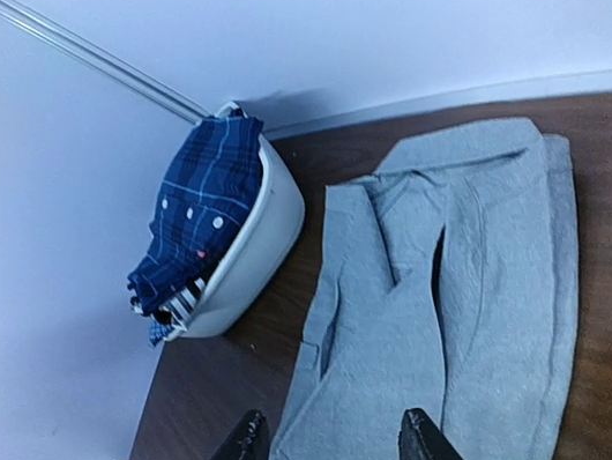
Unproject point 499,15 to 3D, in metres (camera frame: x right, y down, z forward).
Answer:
(0.150, -0.168, 0.249)

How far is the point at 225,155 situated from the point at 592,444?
0.47 m

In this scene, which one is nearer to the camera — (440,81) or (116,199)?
(440,81)

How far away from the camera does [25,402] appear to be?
1.804 feet

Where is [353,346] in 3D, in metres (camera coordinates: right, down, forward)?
(0.038, 0.094, 0.308)

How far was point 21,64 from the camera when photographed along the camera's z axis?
0.52 metres

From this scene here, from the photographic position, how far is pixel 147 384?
70.3 cm

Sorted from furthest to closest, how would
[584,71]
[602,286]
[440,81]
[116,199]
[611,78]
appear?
[116,199]
[440,81]
[584,71]
[611,78]
[602,286]

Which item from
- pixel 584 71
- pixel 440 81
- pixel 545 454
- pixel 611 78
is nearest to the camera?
pixel 545 454

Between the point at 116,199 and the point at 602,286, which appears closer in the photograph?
the point at 602,286

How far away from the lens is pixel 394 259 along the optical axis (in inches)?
12.65

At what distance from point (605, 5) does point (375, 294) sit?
287mm

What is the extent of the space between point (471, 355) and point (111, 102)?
2.256 feet

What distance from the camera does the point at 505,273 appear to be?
0.23m

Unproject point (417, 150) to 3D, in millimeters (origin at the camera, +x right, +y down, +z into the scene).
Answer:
(100, -71, 338)

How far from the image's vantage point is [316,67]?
0.43 m

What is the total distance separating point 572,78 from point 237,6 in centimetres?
33.8

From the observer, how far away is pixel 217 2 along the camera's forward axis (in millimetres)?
375

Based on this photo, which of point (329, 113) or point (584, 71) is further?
point (329, 113)

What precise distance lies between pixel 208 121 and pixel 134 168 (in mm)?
224

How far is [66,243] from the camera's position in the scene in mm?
602

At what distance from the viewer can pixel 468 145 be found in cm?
29.6

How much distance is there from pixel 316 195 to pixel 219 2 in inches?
9.88
